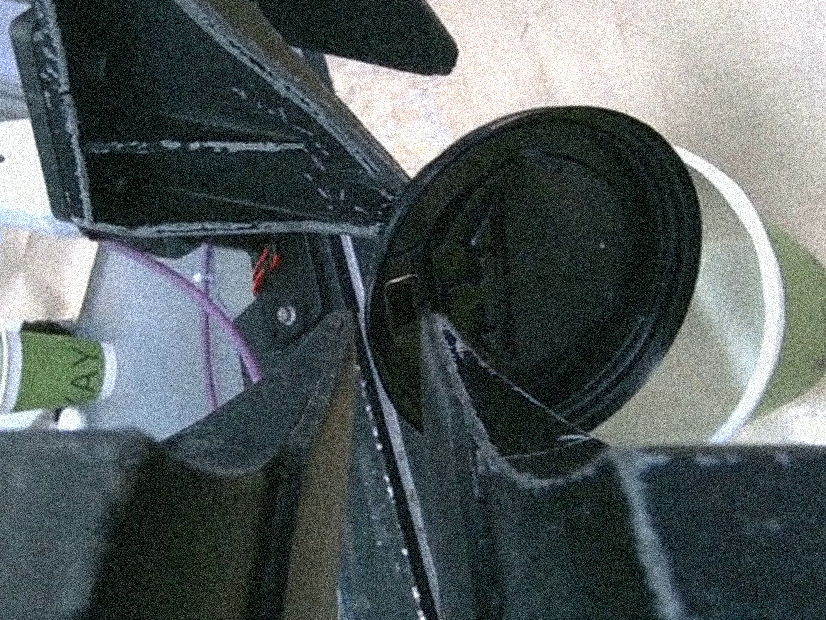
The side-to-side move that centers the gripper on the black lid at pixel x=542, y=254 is 1.5 inches to the right.
